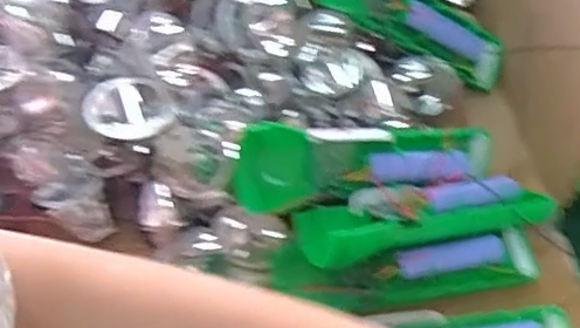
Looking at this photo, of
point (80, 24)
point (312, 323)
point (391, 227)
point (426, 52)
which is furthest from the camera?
point (426, 52)

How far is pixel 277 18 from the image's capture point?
0.44 meters

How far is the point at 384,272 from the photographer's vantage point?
0.40 meters

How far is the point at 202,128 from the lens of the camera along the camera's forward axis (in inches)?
16.57

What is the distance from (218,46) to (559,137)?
21.6 cm

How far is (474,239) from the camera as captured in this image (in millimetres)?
419

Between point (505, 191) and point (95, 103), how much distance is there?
9.57 inches

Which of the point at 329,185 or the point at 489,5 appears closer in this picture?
the point at 329,185

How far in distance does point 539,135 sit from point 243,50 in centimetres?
19.4

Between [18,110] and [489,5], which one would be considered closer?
[18,110]

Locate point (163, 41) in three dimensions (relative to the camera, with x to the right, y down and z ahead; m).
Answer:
(-0.068, -0.066, 0.412)

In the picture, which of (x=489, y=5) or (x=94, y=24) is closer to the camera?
(x=94, y=24)

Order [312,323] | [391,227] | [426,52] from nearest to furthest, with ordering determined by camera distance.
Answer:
[312,323]
[391,227]
[426,52]

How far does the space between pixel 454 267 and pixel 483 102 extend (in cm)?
16.4

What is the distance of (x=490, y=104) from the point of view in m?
0.53

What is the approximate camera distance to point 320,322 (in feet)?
0.93

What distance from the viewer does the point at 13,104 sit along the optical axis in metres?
0.41

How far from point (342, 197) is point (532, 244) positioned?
0.14 m

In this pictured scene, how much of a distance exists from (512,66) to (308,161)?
0.581 ft

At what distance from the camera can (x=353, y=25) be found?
18.92 inches

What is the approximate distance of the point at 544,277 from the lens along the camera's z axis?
1.439 feet

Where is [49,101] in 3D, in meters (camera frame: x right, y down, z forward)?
(-0.127, -0.033, 0.411)

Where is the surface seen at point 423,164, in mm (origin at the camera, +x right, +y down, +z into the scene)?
(82, 0, 427)
